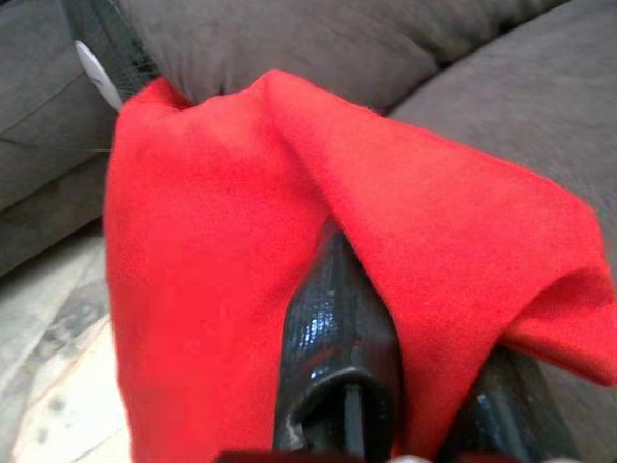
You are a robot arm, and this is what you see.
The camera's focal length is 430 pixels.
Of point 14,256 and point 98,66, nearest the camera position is point 98,66.
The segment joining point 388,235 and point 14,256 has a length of 1056 millimetres.
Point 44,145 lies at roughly 787 millimetres from the camera.
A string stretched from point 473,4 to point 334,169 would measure 304 millimetres.
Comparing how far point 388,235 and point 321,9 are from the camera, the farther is point 321,9.
